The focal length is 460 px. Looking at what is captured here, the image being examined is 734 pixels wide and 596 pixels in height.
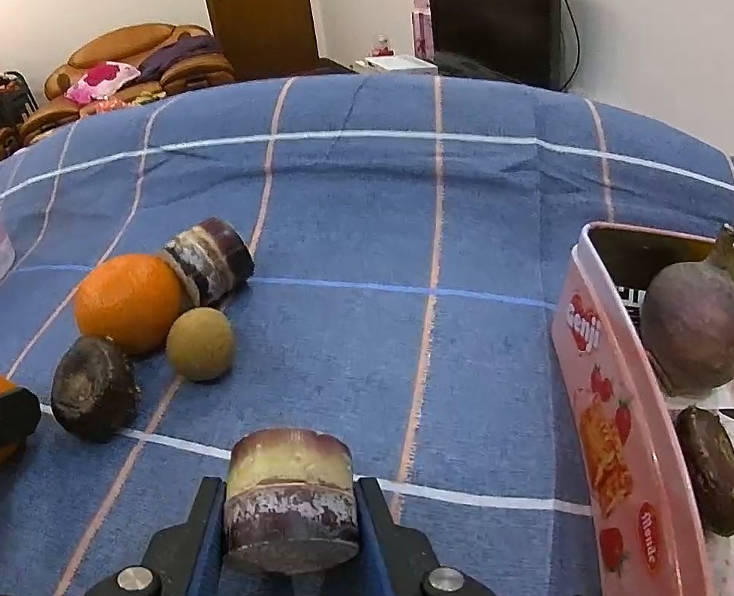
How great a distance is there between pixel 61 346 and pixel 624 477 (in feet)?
0.742

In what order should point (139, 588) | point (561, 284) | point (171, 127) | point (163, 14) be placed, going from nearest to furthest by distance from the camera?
point (139, 588) → point (561, 284) → point (171, 127) → point (163, 14)

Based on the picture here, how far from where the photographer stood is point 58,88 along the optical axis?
9.057 feet

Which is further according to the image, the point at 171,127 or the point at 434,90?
the point at 171,127

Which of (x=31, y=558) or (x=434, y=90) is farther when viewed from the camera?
(x=434, y=90)

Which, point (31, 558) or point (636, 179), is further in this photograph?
point (636, 179)

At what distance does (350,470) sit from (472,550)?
0.045 m

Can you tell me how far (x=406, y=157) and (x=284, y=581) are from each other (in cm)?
19.8

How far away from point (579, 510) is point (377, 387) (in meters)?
0.081

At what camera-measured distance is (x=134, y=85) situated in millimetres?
2680

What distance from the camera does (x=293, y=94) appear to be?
0.835 feet

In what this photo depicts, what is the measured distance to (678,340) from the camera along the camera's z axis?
13.6 centimetres

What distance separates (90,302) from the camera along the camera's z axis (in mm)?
160

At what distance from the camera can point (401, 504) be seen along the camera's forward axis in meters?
0.125

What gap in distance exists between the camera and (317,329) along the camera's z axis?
18.4cm

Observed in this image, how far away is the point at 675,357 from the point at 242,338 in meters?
0.168

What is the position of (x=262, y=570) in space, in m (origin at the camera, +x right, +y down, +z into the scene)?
(-0.024, 0.065, 0.095)

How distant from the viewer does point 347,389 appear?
0.523ft

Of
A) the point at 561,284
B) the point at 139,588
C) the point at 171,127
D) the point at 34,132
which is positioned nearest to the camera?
the point at 139,588

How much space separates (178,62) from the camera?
9.111ft

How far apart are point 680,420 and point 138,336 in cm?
19.5

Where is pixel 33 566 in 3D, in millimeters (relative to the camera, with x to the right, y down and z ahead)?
(-106, 84, 101)

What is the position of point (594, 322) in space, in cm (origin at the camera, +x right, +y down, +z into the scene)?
(7.4, 0.5, 13.8)
